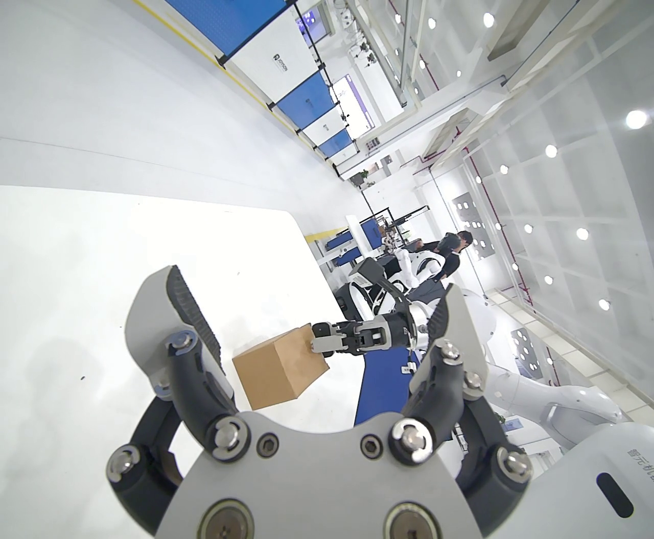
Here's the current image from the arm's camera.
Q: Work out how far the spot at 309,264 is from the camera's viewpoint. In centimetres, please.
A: 80.2 cm.
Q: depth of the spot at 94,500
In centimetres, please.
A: 16.3 cm.
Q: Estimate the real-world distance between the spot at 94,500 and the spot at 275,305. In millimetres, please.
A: 384 mm.
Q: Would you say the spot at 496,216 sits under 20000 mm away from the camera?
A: Yep.
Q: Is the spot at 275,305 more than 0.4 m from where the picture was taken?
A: Yep.
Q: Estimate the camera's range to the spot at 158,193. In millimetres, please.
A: 1325 mm.
